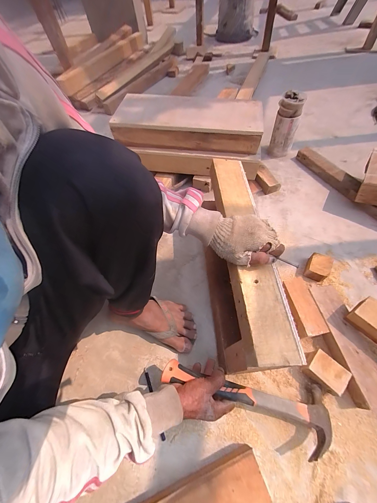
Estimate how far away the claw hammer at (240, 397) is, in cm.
39.3
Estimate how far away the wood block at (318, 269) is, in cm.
58.6
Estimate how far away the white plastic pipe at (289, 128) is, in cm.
78.9
